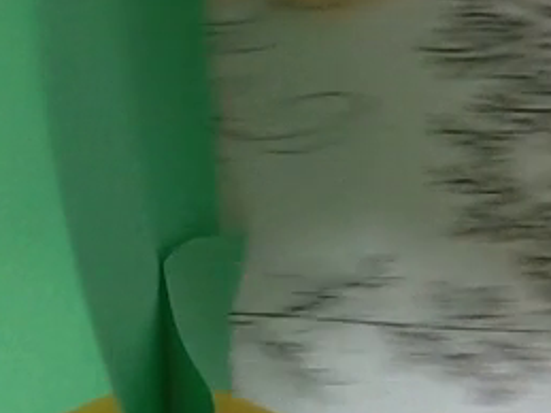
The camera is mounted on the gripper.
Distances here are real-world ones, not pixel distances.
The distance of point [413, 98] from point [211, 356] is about 5.3 cm.
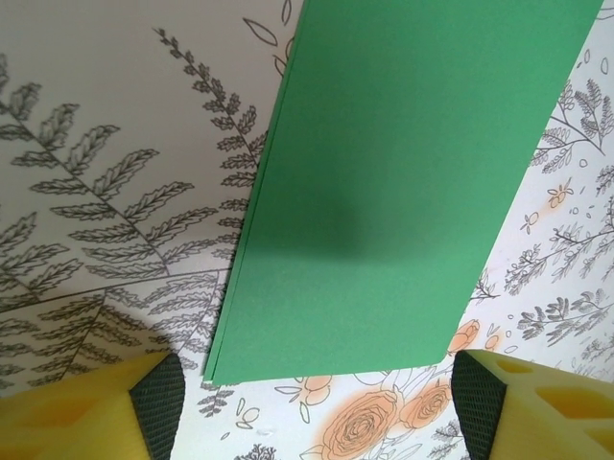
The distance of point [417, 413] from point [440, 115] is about 13.5 cm.
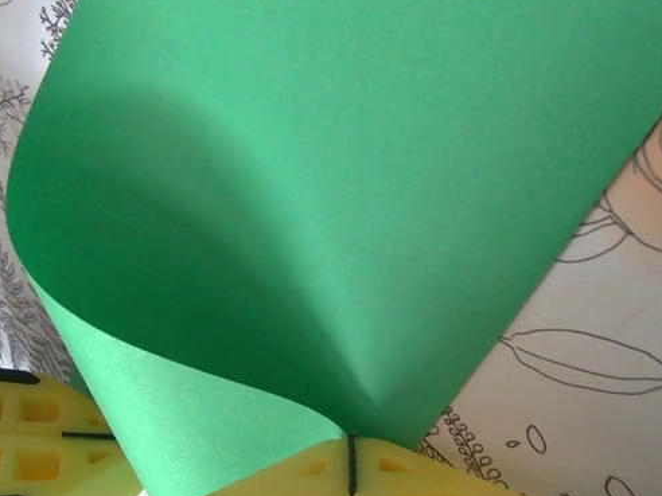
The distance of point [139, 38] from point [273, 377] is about 6.4 cm.
